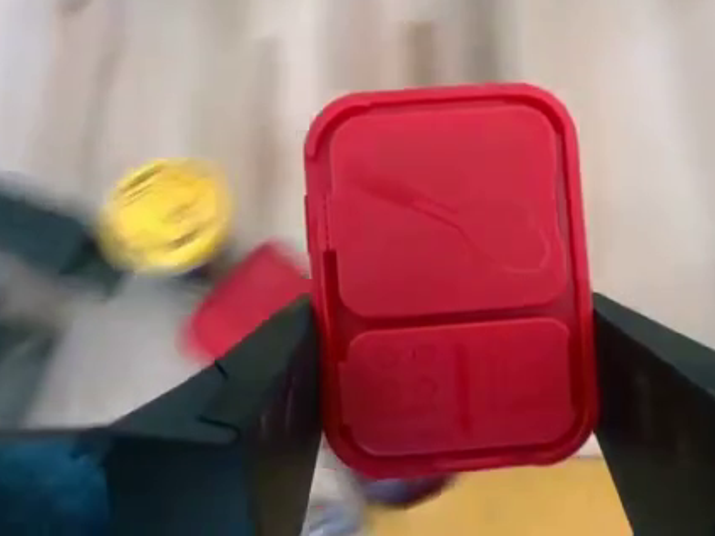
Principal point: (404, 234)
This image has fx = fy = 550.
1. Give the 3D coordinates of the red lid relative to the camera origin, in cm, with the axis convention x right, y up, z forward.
(-0.8, -1.6, 9.2)
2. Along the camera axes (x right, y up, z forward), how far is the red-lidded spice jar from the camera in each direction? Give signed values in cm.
(0.8, -0.7, 9.1)
